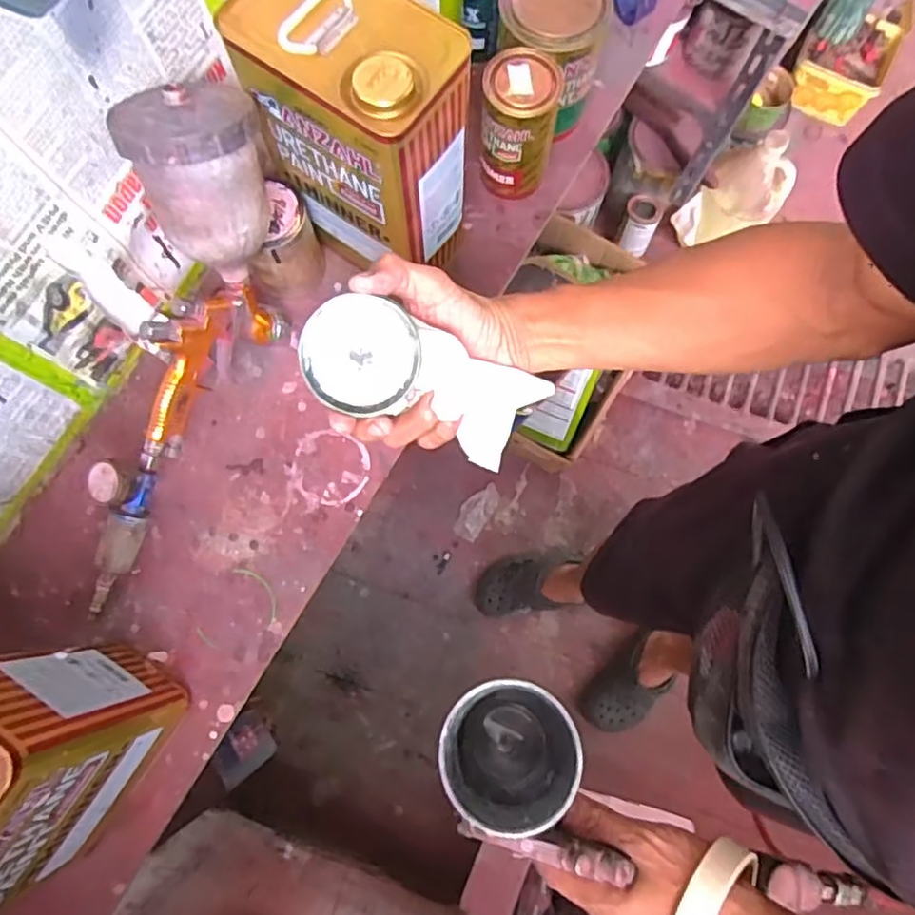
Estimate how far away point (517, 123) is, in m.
0.602
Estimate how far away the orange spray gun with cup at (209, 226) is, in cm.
55.4
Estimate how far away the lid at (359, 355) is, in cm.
40.7
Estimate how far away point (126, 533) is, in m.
0.566
